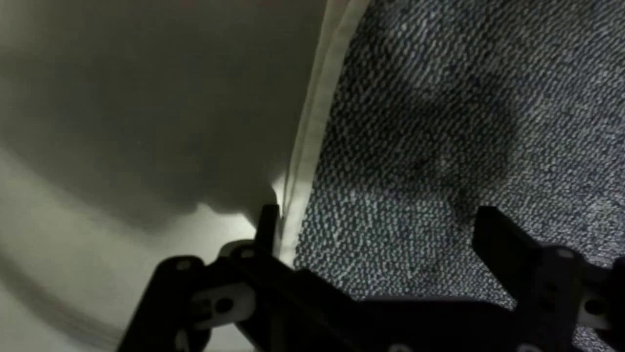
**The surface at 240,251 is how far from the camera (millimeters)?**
115 millimeters

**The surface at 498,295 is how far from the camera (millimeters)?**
192 millimeters

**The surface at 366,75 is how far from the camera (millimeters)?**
140 millimeters

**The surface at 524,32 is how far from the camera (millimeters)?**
148 millimeters

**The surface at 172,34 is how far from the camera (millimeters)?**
130 millimeters

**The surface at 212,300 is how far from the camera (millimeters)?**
111 millimeters

